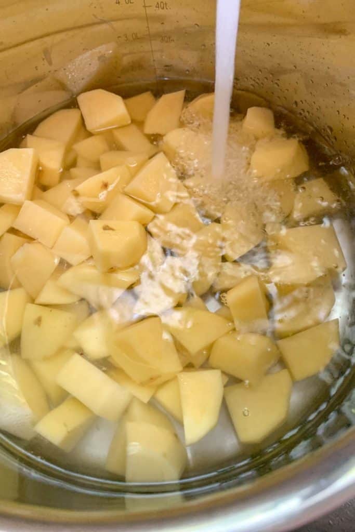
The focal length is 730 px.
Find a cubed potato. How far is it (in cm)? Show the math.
Position in the image: (96, 284)
Endpoints: (58, 281), (134, 282)
Span in the image = sqrt((134 - 58)**2 + (282 - 281)**2) = 76 px
Actual span ~ 4.2 cm
Depth = focal length * actual span / span in the image = 730 * 4.2 / 76 = 40.3 cm
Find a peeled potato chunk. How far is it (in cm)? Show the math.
Position in the image: (259, 406)
Endpoints: (236, 431), (289, 373)
Span in the image = sqrt((289 - 236)**2 + (431 - 373)**2) = 79 px
Actual span ~ 4.1 cm
Depth = focal length * actual span / span in the image = 730 * 4.1 / 79 = 37.9 cm
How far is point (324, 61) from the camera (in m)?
0.432
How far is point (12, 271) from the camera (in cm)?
42.2
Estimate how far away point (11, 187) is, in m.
0.426
